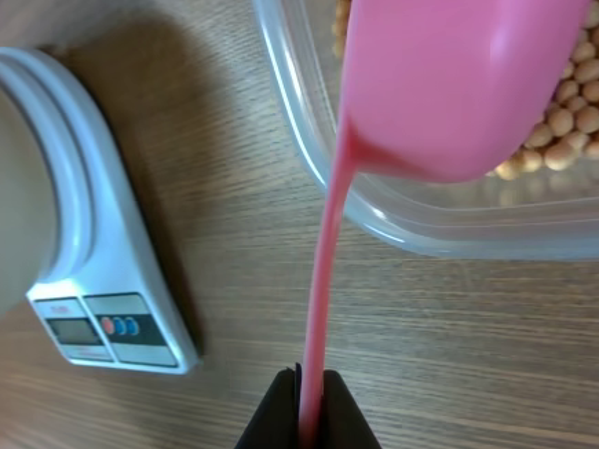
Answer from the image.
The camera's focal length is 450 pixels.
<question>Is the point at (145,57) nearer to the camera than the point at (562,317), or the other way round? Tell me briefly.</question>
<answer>Closer: the point at (562,317)</answer>
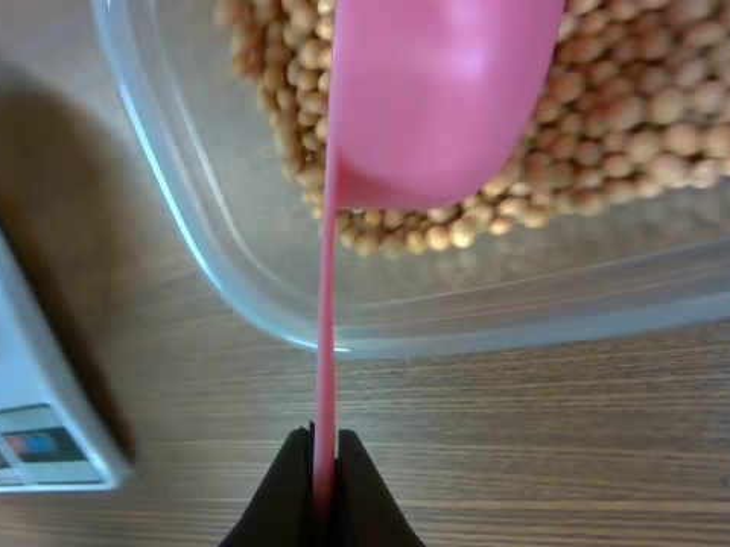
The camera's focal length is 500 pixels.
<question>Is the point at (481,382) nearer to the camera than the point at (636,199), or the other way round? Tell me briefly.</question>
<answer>Closer: the point at (636,199)</answer>
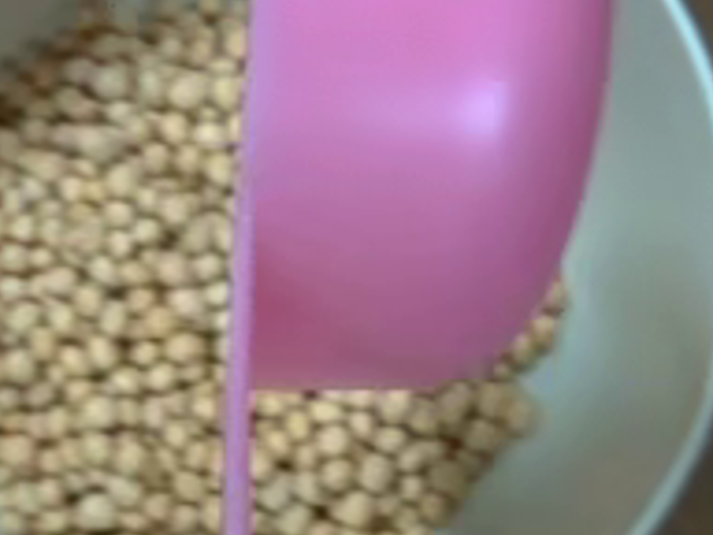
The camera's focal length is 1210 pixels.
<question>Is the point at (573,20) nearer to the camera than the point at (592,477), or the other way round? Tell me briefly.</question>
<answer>Closer: the point at (573,20)</answer>
